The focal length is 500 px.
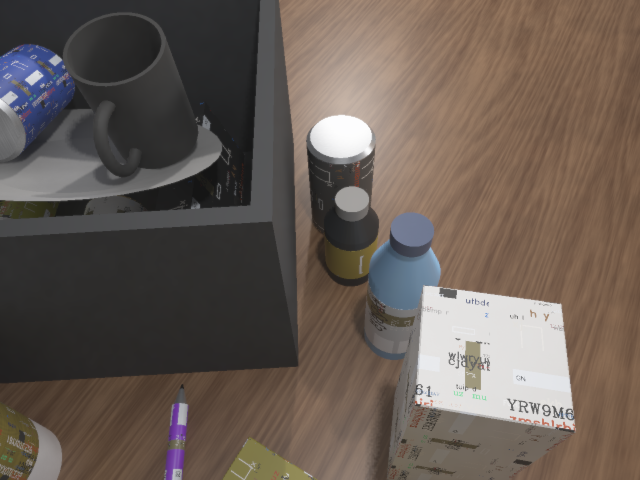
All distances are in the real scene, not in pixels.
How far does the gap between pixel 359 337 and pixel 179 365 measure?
0.169 metres

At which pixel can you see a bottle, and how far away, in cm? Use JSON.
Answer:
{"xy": [350, 237], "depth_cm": 44.8}

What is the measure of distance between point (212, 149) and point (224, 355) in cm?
18.8

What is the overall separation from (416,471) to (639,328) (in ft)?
0.896

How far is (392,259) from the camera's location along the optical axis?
1.177 feet

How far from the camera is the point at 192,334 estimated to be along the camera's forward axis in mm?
398

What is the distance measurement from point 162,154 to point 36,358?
204 millimetres

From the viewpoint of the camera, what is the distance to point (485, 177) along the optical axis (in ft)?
1.947

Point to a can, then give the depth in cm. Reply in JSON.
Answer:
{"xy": [338, 161], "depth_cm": 45.1}

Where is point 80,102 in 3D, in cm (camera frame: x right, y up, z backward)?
(-26.9, 15.5, -55.7)

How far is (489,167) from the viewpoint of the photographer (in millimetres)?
603

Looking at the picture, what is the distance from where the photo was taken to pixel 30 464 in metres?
0.377

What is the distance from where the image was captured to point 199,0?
1.540 ft

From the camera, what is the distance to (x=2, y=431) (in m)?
0.347

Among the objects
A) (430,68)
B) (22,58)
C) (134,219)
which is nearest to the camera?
(134,219)

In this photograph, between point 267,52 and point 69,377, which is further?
point 69,377

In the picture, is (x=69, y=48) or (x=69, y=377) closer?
(x=69, y=48)

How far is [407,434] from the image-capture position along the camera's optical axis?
0.292 metres

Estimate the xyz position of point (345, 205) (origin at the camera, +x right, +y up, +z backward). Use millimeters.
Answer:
(22, 30, -435)
